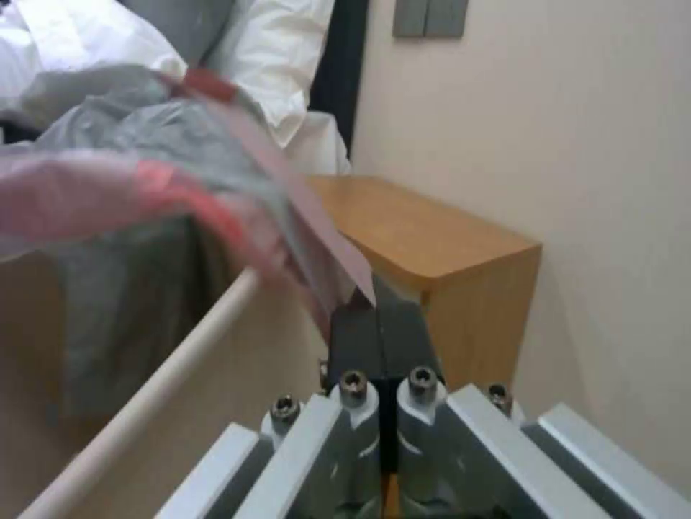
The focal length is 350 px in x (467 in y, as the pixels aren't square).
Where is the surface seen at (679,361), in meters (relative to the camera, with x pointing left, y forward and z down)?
(-0.441, 0.453, 0.099)

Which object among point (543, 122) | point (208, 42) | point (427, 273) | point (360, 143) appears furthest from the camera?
point (360, 143)

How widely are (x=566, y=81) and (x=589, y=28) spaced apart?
58mm

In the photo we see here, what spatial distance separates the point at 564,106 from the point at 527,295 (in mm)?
228

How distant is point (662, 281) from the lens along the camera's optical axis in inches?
18.11

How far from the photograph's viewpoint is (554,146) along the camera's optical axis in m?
0.547

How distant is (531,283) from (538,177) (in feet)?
0.429

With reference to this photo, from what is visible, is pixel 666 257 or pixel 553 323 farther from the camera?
pixel 553 323

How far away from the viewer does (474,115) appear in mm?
642

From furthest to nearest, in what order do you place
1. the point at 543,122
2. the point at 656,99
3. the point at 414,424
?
the point at 543,122 > the point at 656,99 > the point at 414,424

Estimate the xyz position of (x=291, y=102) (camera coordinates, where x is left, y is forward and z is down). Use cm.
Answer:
(11.2, 73.2, -24.9)

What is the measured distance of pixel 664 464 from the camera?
473 mm

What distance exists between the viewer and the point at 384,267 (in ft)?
1.286

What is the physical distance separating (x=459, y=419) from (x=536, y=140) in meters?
0.595

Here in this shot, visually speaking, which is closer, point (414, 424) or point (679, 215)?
point (414, 424)

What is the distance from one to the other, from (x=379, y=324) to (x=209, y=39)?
76.7 centimetres

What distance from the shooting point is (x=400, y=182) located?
2.576 ft

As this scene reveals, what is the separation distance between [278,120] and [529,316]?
0.542 m

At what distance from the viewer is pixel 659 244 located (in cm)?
45.9

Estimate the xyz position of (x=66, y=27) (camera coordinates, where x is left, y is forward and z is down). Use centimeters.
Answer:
(35.6, 44.1, -22.4)

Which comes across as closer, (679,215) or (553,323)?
(679,215)

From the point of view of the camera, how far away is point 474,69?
636 millimetres

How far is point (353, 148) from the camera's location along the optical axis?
35.12 inches
